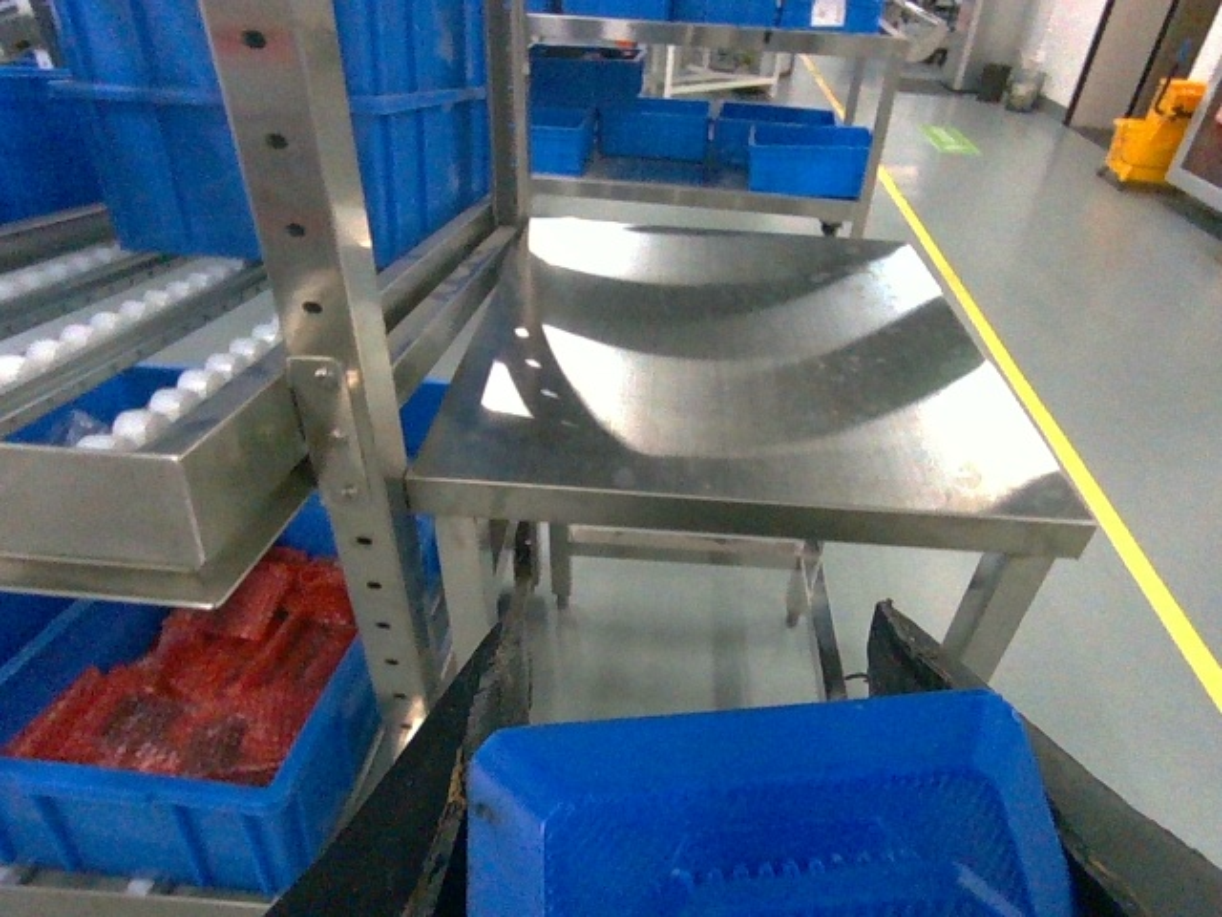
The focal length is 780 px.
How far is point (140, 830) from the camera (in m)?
0.701
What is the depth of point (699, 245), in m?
1.053
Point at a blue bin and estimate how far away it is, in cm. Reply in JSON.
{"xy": [888, 807], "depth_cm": 6.5}
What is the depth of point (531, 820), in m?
0.064
